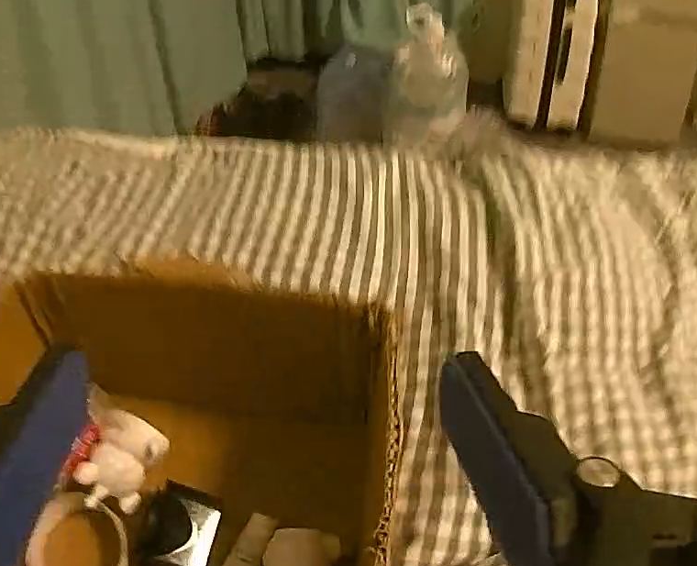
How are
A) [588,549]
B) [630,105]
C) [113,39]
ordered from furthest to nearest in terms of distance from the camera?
[630,105], [113,39], [588,549]

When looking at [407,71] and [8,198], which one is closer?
[8,198]

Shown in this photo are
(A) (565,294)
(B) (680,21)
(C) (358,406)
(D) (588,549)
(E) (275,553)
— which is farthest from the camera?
(B) (680,21)

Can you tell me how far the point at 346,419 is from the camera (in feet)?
1.412

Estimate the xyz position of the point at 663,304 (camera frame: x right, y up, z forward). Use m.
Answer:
(0.307, -0.030, 0.491)

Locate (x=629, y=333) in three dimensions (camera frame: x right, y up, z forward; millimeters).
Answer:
(257, -53, 472)

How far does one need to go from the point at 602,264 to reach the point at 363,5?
1.794 metres

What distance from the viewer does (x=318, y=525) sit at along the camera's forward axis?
38.2 centimetres

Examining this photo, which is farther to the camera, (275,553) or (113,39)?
(113,39)

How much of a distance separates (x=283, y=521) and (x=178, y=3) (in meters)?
1.704

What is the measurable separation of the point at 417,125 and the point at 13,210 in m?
1.367

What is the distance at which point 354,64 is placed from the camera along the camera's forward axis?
6.117 feet

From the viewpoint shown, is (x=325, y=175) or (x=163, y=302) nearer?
(x=163, y=302)

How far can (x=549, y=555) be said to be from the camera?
83mm

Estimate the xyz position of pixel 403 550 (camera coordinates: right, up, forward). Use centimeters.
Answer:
(4.3, -18.6, 36.2)

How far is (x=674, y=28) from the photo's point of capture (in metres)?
1.583

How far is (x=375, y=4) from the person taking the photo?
6.496 feet

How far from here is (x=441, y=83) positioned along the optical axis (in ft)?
5.348

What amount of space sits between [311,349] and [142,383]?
0.508 feet

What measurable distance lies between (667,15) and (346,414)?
185.8 cm

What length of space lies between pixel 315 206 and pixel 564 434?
0.345m

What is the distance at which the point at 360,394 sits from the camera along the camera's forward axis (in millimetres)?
403

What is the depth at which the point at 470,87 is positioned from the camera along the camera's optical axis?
210.9cm
